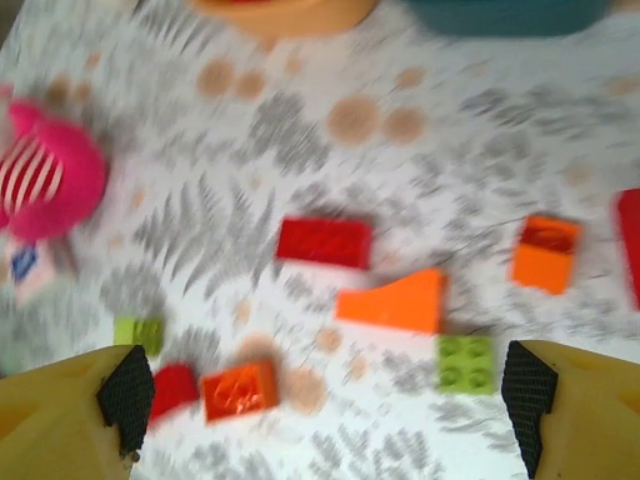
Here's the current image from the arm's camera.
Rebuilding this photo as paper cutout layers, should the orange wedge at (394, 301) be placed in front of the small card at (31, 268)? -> yes
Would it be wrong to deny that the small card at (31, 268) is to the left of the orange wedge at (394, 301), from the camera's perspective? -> yes
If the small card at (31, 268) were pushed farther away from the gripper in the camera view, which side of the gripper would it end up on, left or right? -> left
